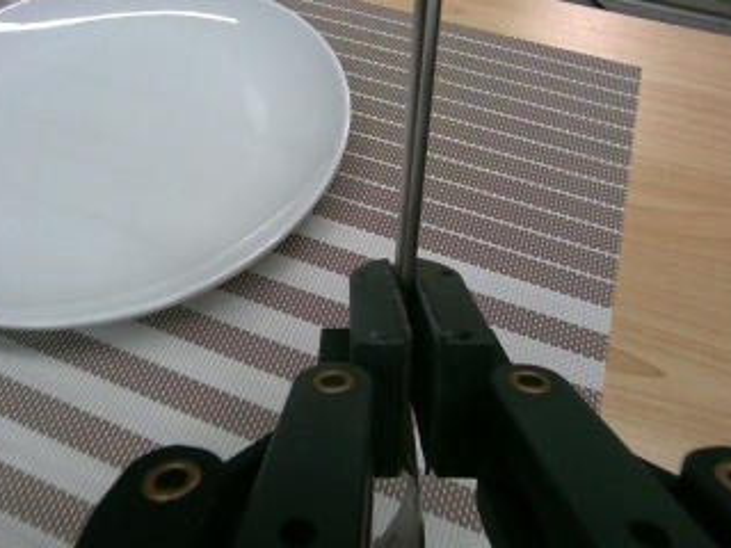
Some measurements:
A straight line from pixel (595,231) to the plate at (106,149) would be 21 cm long.
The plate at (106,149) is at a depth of 21 cm.
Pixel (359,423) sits 6 cm from the camera.
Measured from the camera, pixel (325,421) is 6 cm away.
